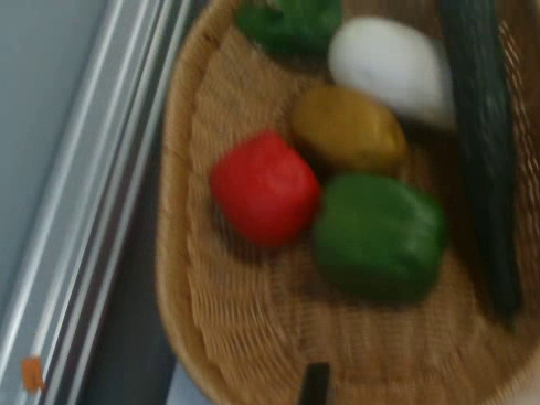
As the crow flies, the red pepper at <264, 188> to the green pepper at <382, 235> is 3.3 inches.
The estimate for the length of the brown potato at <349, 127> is 3.4 inches.
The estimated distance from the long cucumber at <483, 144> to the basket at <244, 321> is 7.7 inches.
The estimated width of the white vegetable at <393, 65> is 2.2 inches.
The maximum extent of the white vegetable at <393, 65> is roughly 3.6 inches.
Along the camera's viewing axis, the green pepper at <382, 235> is 16.1 inches out.
